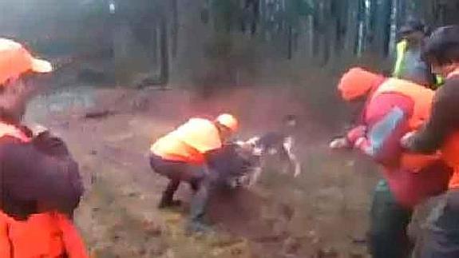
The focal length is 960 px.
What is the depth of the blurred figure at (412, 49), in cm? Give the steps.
Edges: (416, 19), (416, 82)
Real size ~ 31.4 cm
Apparent size = 82 - 19 = 63 px
Distance from the camera = focal length * real size / apparent size = 960 * 31.4 / 63 = 478.5 cm
